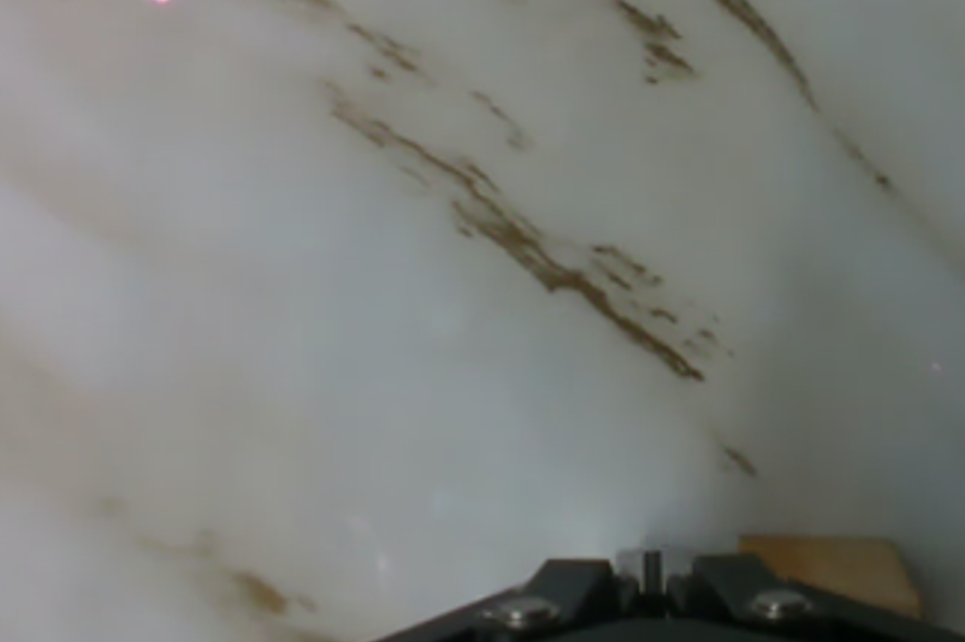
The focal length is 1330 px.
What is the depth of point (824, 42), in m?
0.26
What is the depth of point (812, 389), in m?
0.26
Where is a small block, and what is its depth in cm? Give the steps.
Position in the image: (842, 566)
Edges: (748, 535), (916, 583)
Span in pixels = sqrt((916 - 748)^2 + (583 - 535)^2) = 175 px
True span: about 3.3 cm
Distance from the camera = focal length * true span / span in pixels = 1330 * 3.3 / 175 = 25.1 cm
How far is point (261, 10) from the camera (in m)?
0.25
